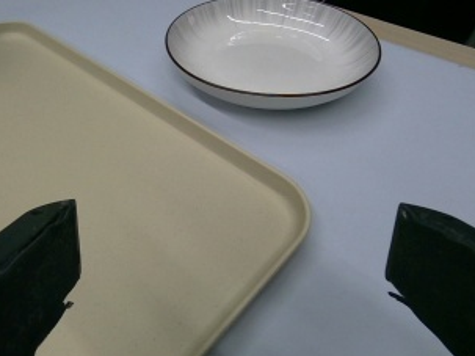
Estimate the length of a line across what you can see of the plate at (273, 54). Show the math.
Physical span ≈ 17.2 cm
Edge pixels: (168, 54), (380, 54)
Apparent span = 380 - 168 = 212 px
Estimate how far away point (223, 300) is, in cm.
17.1
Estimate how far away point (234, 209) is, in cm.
20.8
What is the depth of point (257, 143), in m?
0.251
